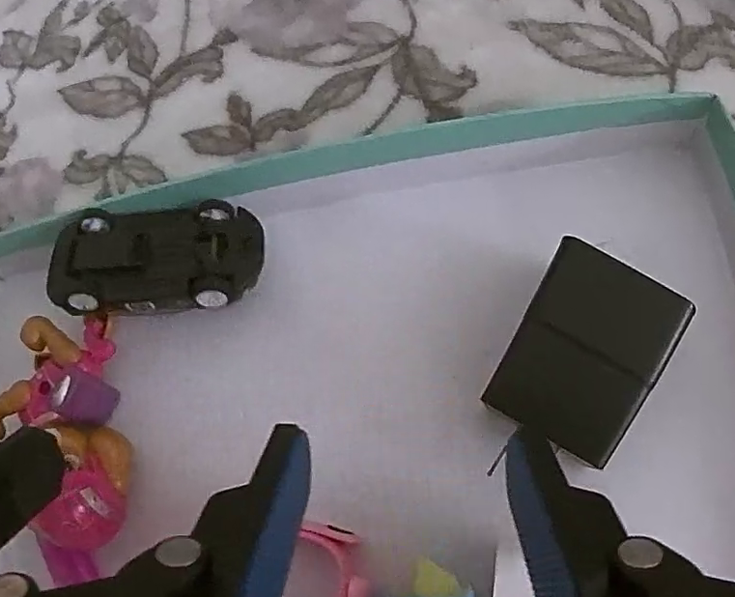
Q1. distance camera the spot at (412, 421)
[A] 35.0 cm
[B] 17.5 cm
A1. B

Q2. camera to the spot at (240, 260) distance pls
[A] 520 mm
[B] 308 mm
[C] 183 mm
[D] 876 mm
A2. C

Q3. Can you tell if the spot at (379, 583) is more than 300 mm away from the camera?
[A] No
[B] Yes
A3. A

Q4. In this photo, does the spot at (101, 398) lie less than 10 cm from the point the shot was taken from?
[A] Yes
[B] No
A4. B

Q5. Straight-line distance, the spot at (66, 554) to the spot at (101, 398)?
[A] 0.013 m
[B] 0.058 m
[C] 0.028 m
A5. B

